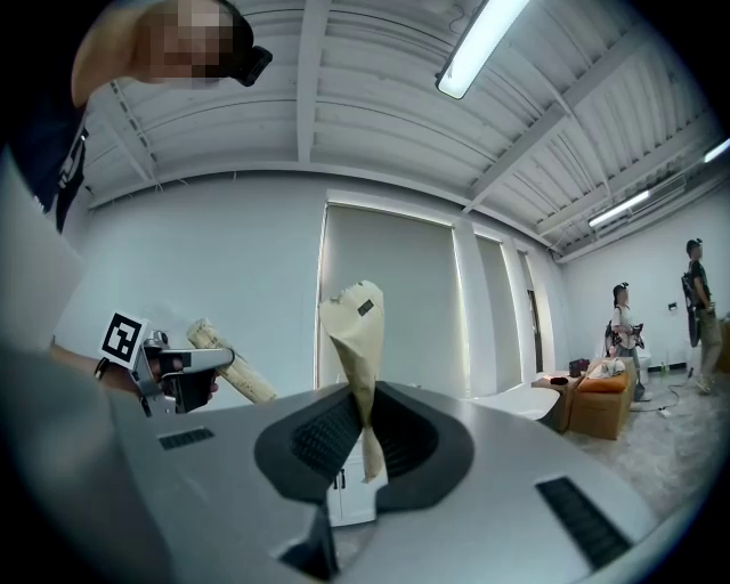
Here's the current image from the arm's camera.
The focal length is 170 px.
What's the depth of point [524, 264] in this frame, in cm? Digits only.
227
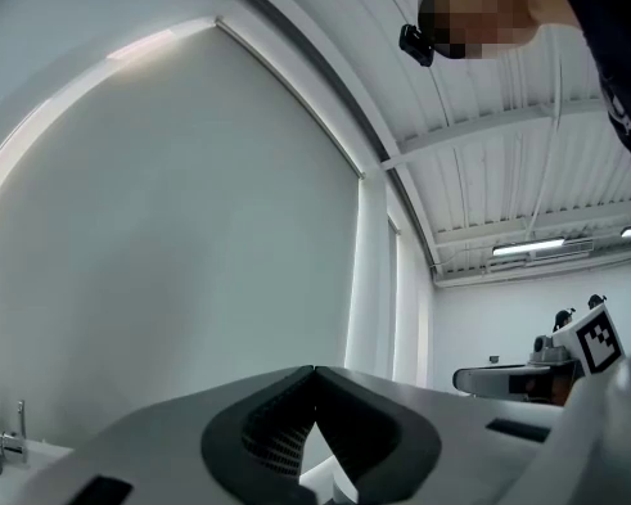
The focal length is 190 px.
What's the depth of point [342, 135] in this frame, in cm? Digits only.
145
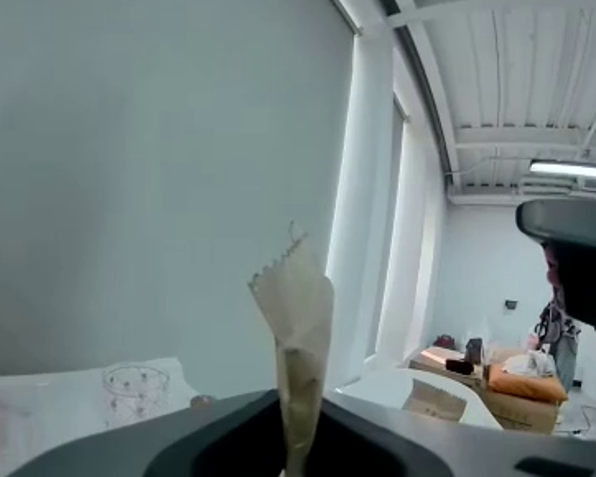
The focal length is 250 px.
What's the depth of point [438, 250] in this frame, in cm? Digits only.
313
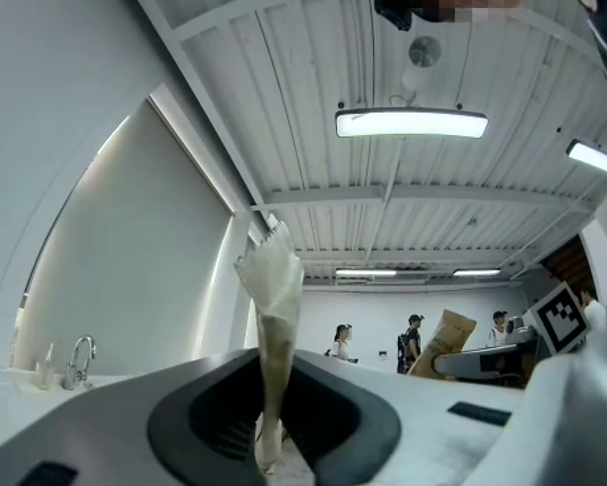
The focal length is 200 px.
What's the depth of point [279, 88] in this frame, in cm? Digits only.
144
